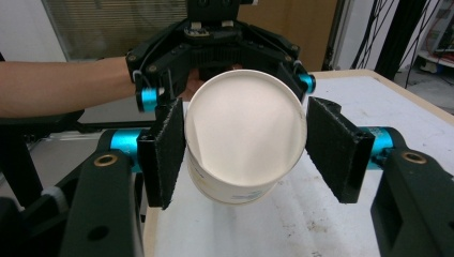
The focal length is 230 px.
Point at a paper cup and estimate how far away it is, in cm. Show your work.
Position in the image: (246, 131)
Opposite edges: (186, 137), (305, 137)
Span in pixels = 305 - 186 = 119 px
Physical span ≈ 5.2 cm
Distance from the camera = focal length · physical span / span in pixels = 230 · 5.2 / 119 = 10.1 cm
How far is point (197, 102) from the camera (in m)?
0.11
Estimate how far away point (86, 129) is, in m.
1.39
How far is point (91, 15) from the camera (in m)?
1.74
